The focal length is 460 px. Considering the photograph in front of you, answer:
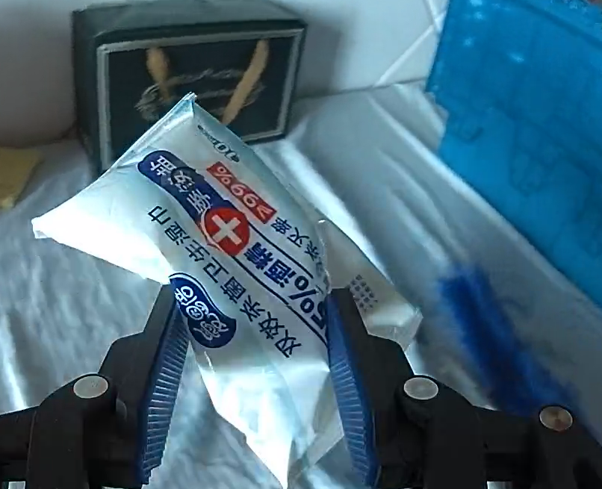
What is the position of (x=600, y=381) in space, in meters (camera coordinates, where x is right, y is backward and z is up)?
(0.345, -0.435, -0.169)

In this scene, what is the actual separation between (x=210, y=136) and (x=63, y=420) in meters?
0.10

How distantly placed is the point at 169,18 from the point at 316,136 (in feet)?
0.96

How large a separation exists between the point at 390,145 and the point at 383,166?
2.67 inches

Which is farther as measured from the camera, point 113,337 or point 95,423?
point 113,337

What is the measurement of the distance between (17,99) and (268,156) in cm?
35.1

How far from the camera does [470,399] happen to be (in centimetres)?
39.7

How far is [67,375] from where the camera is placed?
0.34m

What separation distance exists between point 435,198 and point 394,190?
0.197 ft

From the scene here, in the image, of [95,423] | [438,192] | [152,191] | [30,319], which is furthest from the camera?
[438,192]

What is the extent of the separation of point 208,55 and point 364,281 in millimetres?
433

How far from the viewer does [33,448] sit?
62mm

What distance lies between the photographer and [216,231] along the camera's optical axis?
119 mm

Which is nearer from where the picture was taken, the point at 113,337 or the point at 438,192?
the point at 113,337

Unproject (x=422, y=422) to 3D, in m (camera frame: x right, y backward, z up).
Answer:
(0.021, -0.075, -0.031)

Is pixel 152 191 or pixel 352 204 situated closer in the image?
pixel 152 191

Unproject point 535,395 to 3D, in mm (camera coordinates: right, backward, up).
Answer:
(239, -410, -159)

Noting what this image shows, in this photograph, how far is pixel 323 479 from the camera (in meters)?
0.33

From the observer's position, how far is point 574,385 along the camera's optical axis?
427mm

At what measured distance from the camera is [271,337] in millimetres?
116

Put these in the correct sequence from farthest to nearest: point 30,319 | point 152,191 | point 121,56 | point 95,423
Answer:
point 121,56
point 30,319
point 152,191
point 95,423

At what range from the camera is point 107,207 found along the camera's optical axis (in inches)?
4.37

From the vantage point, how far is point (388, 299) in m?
0.15
